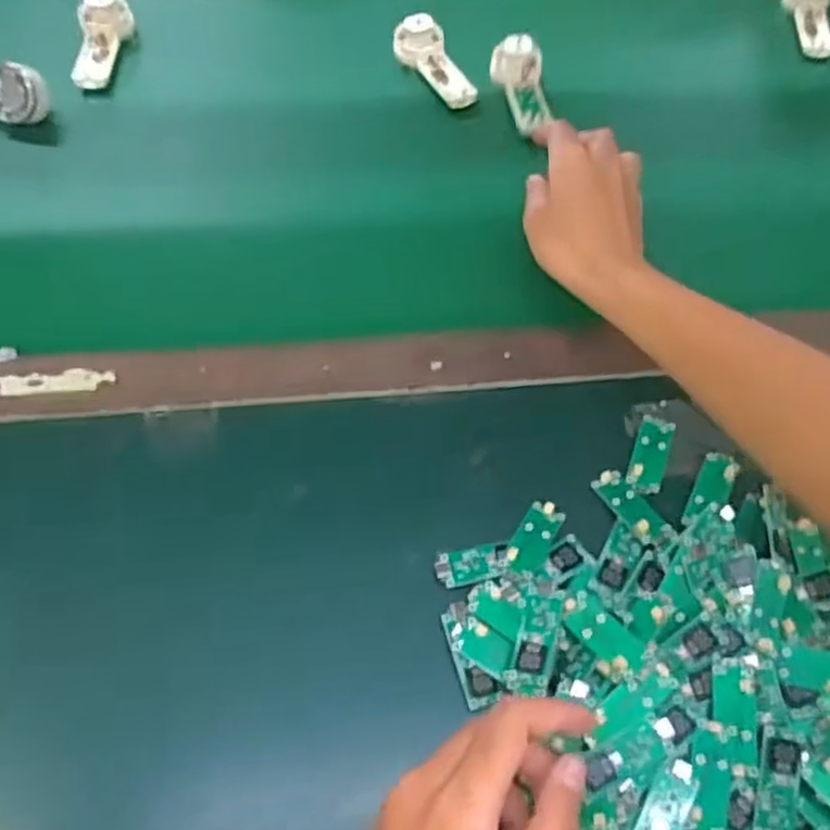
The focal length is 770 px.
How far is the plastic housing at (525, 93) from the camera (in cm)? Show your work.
Edges: (511, 34), (530, 140)
Real size: about 8.3 cm
Apparent size = sqrt((530 - 511)^2 + (140 - 34)^2) = 108 px
Distance = focal length * real size / apparent size = 770 * 8.3 / 108 = 59.2 cm
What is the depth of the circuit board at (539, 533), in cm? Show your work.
Edges: (554, 504), (516, 572)
Real size: about 4.2 cm
Apparent size = sqrt((554 - 516)^2 + (572 - 504)^2) = 78 px
Distance = focal length * real size / apparent size = 770 * 4.2 / 78 = 41.5 cm
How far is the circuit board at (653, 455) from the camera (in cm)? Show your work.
Edges: (660, 419), (641, 494)
Real size: about 4.5 cm
Apparent size = sqrt((660 - 641)^2 + (494 - 419)^2) = 77 px
Distance = focal length * real size / apparent size = 770 * 4.5 / 77 = 45.0 cm
